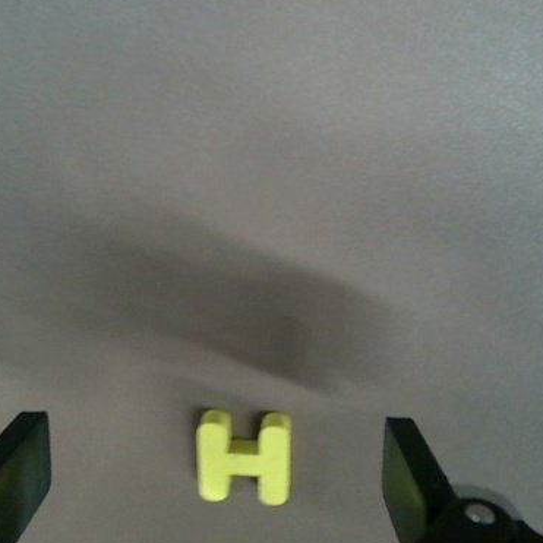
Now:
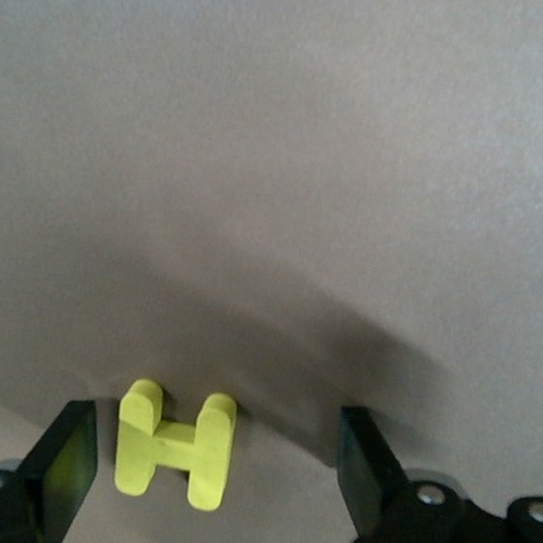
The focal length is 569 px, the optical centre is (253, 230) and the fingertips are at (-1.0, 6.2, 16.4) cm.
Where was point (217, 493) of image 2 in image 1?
[283, 491]
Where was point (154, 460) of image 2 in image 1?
[229, 471]
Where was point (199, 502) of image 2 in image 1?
[270, 500]
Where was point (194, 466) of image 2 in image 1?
[262, 472]
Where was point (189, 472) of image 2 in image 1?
[258, 477]
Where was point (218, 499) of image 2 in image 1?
[285, 496]
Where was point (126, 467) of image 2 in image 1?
[209, 480]
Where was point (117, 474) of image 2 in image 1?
[201, 486]
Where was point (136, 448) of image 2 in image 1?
[215, 464]
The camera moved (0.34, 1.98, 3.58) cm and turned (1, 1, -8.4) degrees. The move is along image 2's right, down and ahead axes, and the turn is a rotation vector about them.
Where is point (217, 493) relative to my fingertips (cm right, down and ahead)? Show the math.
Same point in image 1: (283, 491)
Lens distortion: small
Corrected for the turn = (283, 491) rotated by (-1, -1, 8.4) degrees = (234, 504)
Parallax in x = 234 - 217 = 17 px
Pixels from centre = 234 - 253 = -19 px
Depth = (focal length · move right - pixels from centre · move ahead) / parallax = (569 · 0.34 - (-19) · 3.58) / 17 = (193.46 - (-68.02)) / 17 = 261.48 / 17 = 15.4 cm
Right of the camera = (x - centre x) · depth / focal length = (217 - 253) · 15.4 / 569 = -1.0 cm
Down from the camera = (y - centre y) · depth / focal length = (493 - 230) · 15.4 / 569 = 7.1 cm
Offset = (right, down, depth) - fingertips = (-1.0, 7.1, 15.4) - (-1.0, 6.2, 16.4) = (0.0, 0.9, -1.0) cm
Would closing now pinch that exact spot? yes
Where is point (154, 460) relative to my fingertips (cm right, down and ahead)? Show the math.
Same point in image 1: (229, 471)
Lens distortion: small
Corrected for the turn = (229, 471) rotated by (-1, -1, 8.4) degrees = (183, 476)
Parallax in x = 183 - 154 = 29 px
Pixels from centre = 183 - 253 = -70 px
Depth = (focal length · move right - pixels from centre · move ahead) / parallax = (569 · 0.34 - (-70) · 3.58) / 29 = (193.46 - (-250.6)) / 29 = 444.06 / 29 = 15.3 cm
Right of the camera = (x - centre x) · depth / focal length = (154 - 253) · 15.3 / 569 = -2.7 cm
Down from the camera = (y - centre y) · depth / focal length = (460 - 230) · 15.3 / 569 = 6.2 cm
Offset = (right, down, depth) - fingertips = (-2.7, 6.2, 15.3) - (-1.0, 6.2, 16.4) = (-1.7, 0.0, -1.1) cm
Would closing now pinch that exact spot? yes
